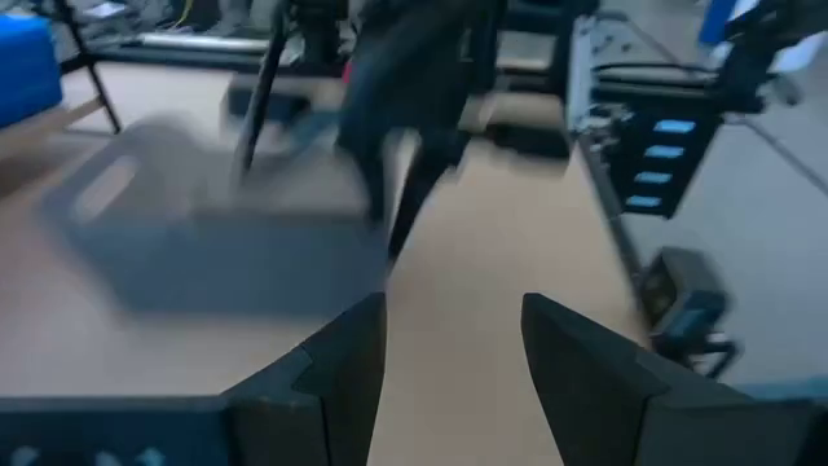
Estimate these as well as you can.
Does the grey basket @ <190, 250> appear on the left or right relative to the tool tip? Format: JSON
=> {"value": "left"}
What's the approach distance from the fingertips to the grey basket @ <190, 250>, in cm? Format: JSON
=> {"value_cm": 22.1}
